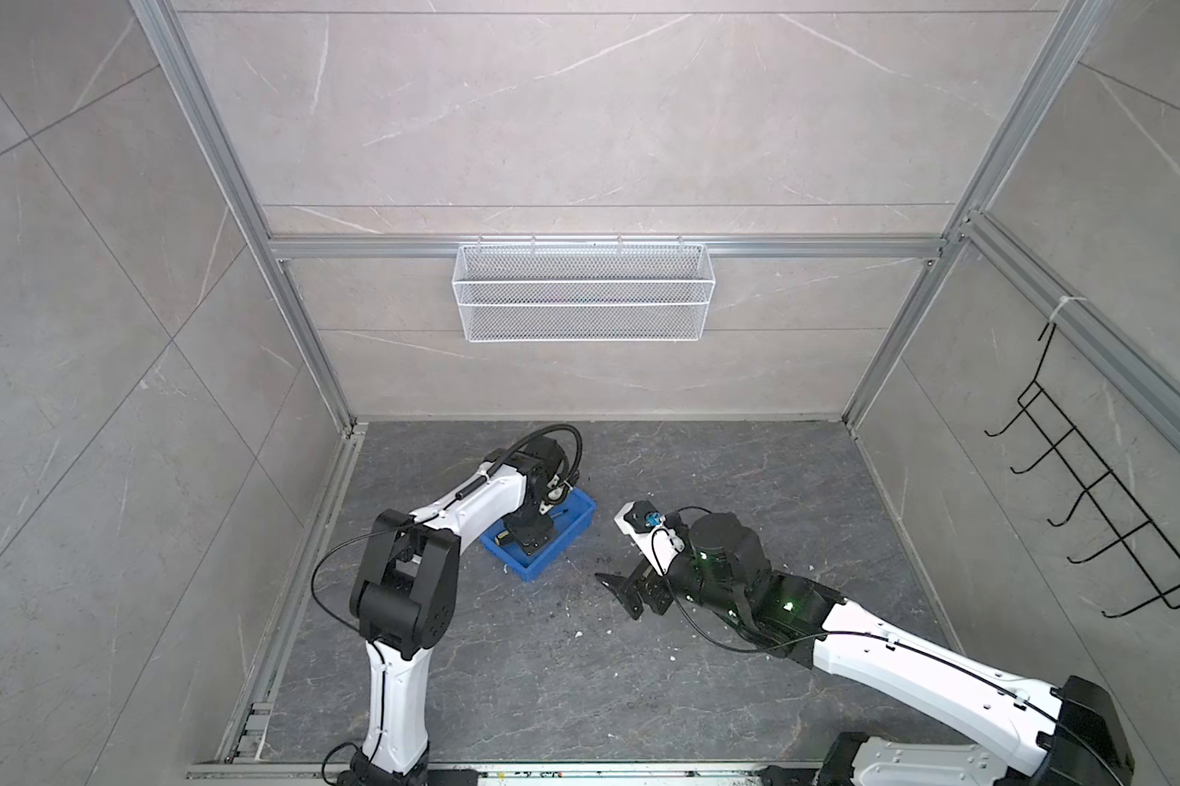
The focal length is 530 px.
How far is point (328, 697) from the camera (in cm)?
84.6
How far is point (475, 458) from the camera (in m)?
1.163
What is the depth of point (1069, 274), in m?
0.760
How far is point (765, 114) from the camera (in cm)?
79.2
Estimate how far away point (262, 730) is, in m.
0.818
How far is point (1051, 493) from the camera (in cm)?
76.9
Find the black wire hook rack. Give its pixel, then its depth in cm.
(1159, 594), 60.7 cm
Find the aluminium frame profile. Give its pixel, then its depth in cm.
(160, 19), 68.9 cm
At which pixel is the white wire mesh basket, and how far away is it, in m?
(533, 285), 0.929 m
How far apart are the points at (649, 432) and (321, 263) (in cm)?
74.1
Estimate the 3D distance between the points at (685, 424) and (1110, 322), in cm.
70.0
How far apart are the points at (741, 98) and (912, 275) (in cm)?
48.7
